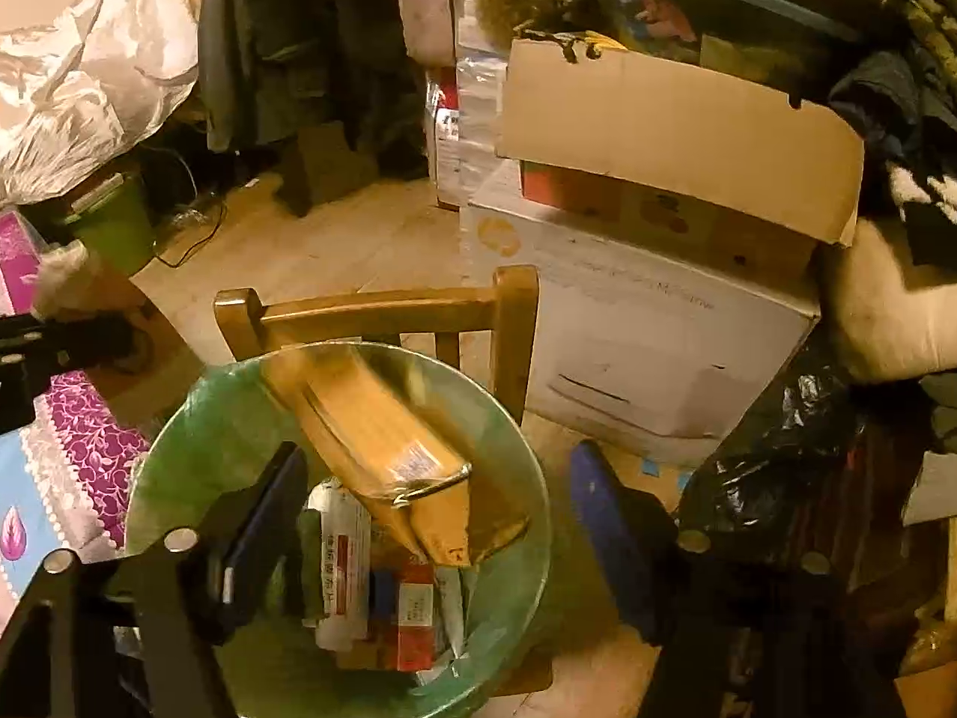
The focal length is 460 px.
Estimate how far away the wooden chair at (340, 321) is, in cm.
37.2
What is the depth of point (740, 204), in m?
0.353
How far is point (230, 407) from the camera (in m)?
0.288
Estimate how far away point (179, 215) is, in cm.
137.1
